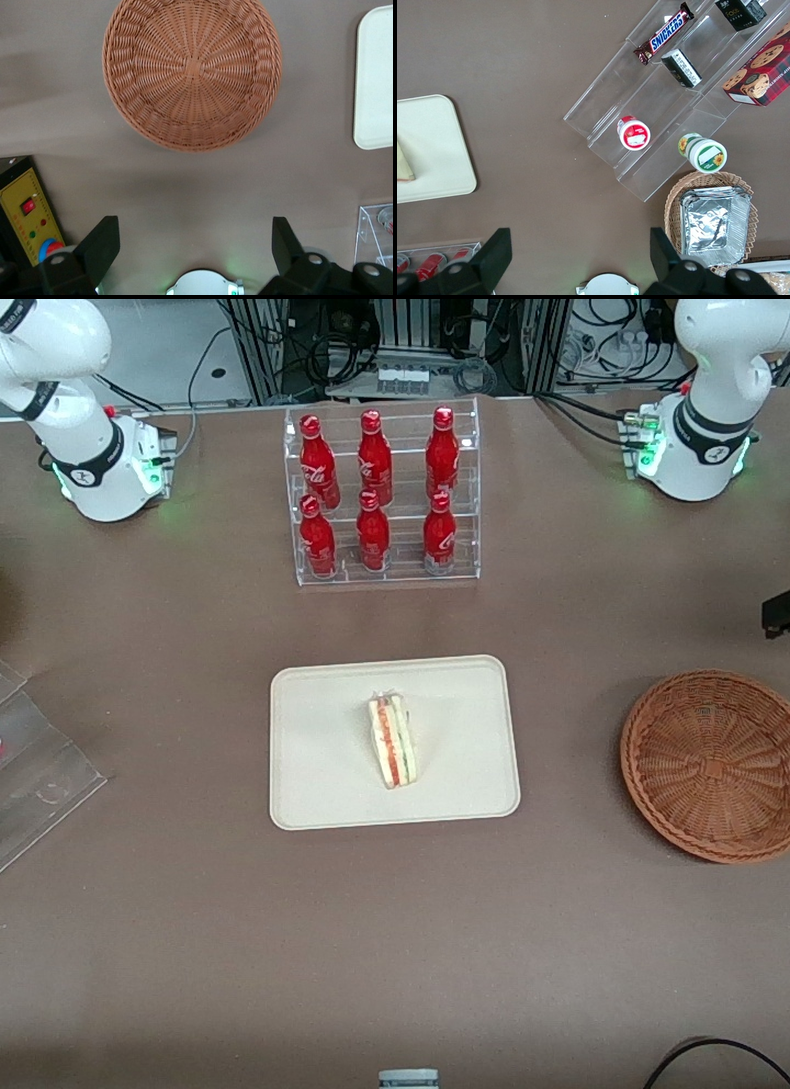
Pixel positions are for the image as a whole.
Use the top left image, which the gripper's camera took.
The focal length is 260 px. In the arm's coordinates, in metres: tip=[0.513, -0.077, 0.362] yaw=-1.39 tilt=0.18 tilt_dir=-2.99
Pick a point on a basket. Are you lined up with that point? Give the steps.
Basket: at (191, 59)
Spot straight below the gripper: (210, 101)
Error right in the picture ≈ -0.031 m
Error up in the picture ≈ 0.075 m
Picture right, in the arm's axes = (cos(yaw), sin(yaw)) = (cos(-1.39), sin(-1.39)) = (0.180, -0.984)
Picture up, in the arm's axes = (-sin(yaw), cos(yaw)) = (0.984, 0.180)
Move = error right × picture right + error up × picture up = -0.031 × (0.180, -0.984) + 0.075 × (0.984, 0.180) = (0.068, 0.044) m
Goal = tip + move = (0.513, -0.077) + (0.068, 0.044) = (0.581, -0.033) m
Distance to move = √(0.068² + 0.044²) = 0.081 m
Lined up (within 0.02 m)? 0.081 ≥ 0.02, so no
